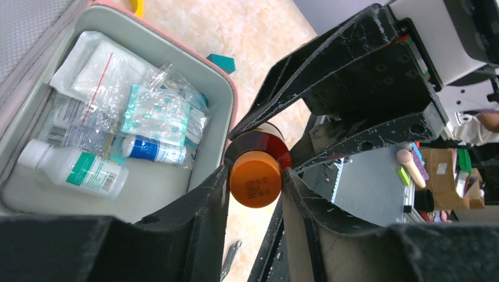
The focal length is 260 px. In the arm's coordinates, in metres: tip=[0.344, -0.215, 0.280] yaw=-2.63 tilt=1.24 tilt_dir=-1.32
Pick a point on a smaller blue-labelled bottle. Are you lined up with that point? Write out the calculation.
Smaller blue-labelled bottle: at (154, 150)
Spot straight below the gripper: (253, 173)
Offset right in the image ~ 0.002 m
Offset up in the image ~ 0.061 m
Image right, in the arm's axes = (cos(yaw), sin(yaw)) = (cos(-2.63), sin(-2.63)) = (-0.872, -0.490)
Image up, in the arm's axes = (-sin(yaw), cos(yaw)) = (0.490, -0.872)
Move = offset right * image right + offset up * image up = 0.002 * (-0.872, -0.490) + 0.061 * (0.490, -0.872) = (0.028, -0.054) m
New position = tip + move = (0.344, -0.215) + (0.028, -0.054) = (0.372, -0.269) m
Distance to move = sqrt(0.028**2 + (-0.054)**2) = 0.061 m
Lined up (within 0.02 m)? 0.061 >= 0.02, so no
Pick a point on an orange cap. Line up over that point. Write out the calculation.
Orange cap: at (254, 182)
Spot straight below the gripper: (253, 173)
Offset right in the image ~ -0.007 m
Offset up in the image ~ -0.006 m
Image right, in the arm's axes = (cos(yaw), sin(yaw)) = (cos(-2.63), sin(-2.63)) = (-0.872, -0.490)
Image up, in the arm's axes = (-sin(yaw), cos(yaw)) = (0.490, -0.872)
Move = offset right * image right + offset up * image up = -0.007 * (-0.872, -0.490) + (-0.006) * (0.490, -0.872) = (0.003, 0.009) m
New position = tip + move = (0.344, -0.215) + (0.003, 0.009) = (0.347, -0.206) m
Distance to move = sqrt(0.003**2 + 0.009**2) = 0.009 m
Lined up to begin with (within 0.02 m)? 0.009 < 0.02, so yes
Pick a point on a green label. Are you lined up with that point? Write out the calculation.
Green label: at (74, 170)
Spot straight below the gripper: (253, 173)
Offset right in the image ~ -0.082 m
Offset up in the image ~ 0.022 m
Image right, in the arm's axes = (cos(yaw), sin(yaw)) = (cos(-2.63), sin(-2.63)) = (-0.872, -0.490)
Image up, in the arm's axes = (-sin(yaw), cos(yaw)) = (0.490, -0.872)
Move = offset right * image right + offset up * image up = -0.082 * (-0.872, -0.490) + 0.022 * (0.490, -0.872) = (0.082, 0.021) m
New position = tip + move = (0.344, -0.215) + (0.082, 0.021) = (0.426, -0.194) m
Distance to move = sqrt(0.082**2 + 0.021**2) = 0.085 m
Lined up (within 0.02 m)? 0.085 >= 0.02, so no
